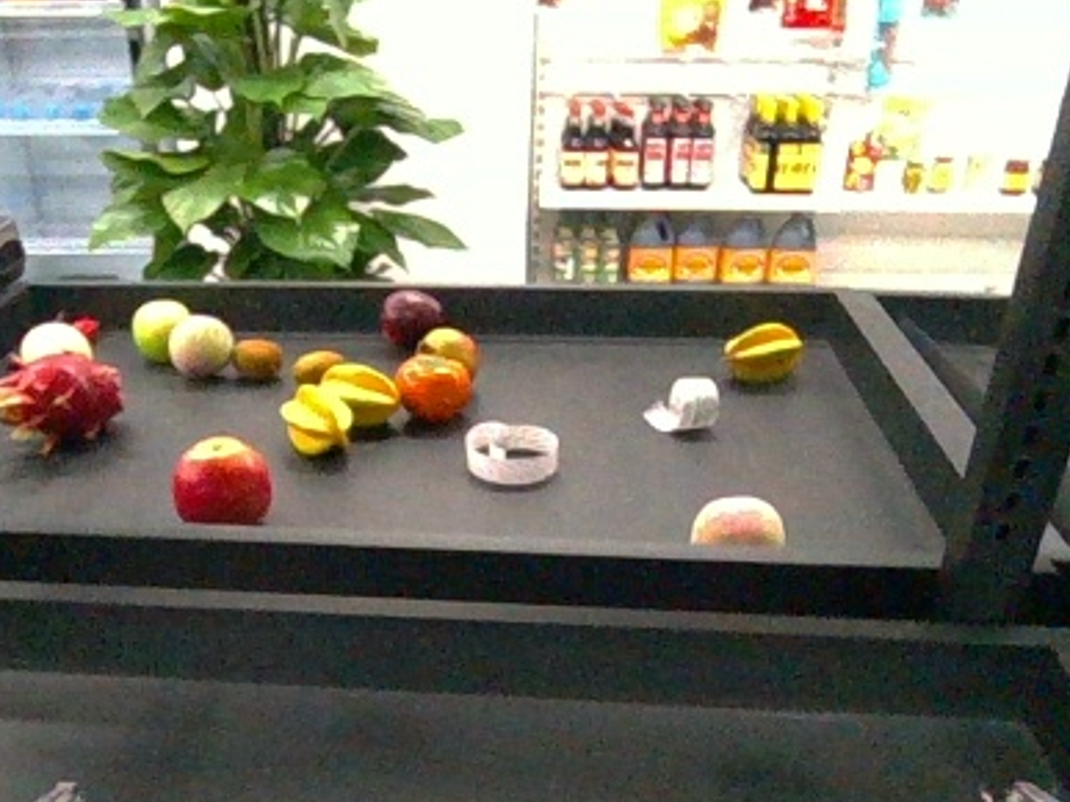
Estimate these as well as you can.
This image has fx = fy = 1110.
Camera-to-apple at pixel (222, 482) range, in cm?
106.5 cm.
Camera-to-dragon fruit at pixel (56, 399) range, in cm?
123.0 cm.
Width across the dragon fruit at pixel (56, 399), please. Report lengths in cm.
11.6 cm.
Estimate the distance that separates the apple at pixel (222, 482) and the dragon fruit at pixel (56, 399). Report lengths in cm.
29.3 cm.
